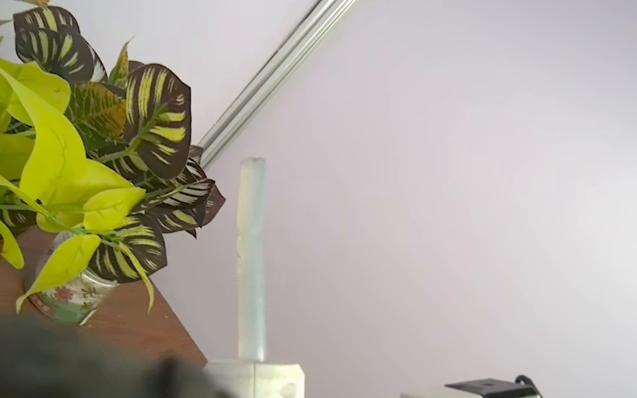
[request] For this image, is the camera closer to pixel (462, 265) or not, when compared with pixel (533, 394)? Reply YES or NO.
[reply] NO.
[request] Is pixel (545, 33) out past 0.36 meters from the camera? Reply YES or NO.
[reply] YES.
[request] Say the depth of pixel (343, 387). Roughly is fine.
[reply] 0.64 meters.
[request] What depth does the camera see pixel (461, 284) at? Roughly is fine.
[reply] 0.63 meters.
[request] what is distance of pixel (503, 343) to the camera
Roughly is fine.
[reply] 0.60 meters.
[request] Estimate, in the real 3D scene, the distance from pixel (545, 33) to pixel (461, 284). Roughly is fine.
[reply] 0.33 meters.
